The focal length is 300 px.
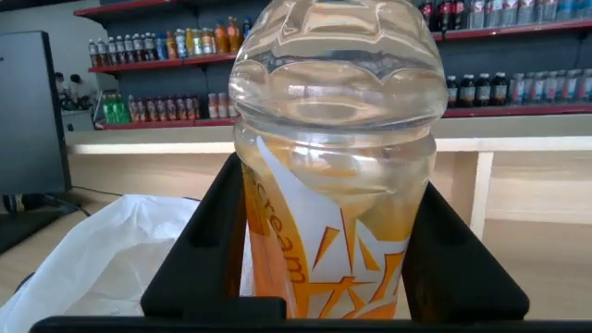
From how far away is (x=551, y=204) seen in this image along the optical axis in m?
0.478

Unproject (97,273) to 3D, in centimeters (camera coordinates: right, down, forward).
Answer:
(-27.6, 15.1, 42.2)

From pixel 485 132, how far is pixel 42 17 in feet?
9.189

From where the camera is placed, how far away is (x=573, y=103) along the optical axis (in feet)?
4.762

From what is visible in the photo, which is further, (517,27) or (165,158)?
(517,27)

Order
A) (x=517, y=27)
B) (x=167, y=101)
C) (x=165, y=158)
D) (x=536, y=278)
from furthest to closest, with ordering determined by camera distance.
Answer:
(x=167, y=101), (x=517, y=27), (x=165, y=158), (x=536, y=278)

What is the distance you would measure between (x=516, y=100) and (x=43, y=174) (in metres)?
1.902

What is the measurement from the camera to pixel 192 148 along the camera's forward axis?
19.63 inches

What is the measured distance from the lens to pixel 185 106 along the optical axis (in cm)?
183.0

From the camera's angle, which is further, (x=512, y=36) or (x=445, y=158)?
(x=512, y=36)

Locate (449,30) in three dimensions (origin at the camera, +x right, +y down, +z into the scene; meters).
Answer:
(0.781, -0.683, 1.523)

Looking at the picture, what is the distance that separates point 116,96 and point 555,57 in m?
2.564

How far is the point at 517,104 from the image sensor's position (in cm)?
154.0

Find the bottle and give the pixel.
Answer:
(333,111)

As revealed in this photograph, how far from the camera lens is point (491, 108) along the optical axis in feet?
5.039

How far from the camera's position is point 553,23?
4.756 ft

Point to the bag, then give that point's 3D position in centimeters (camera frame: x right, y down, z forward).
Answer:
(102, 250), at (-27.1, 11.9, 42.4)

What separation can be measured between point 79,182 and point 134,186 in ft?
0.521

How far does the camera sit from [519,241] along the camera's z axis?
1.488ft
